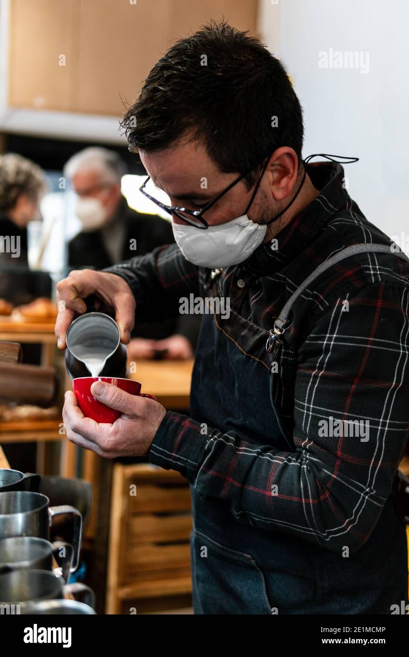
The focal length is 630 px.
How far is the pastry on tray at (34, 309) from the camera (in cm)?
224.6
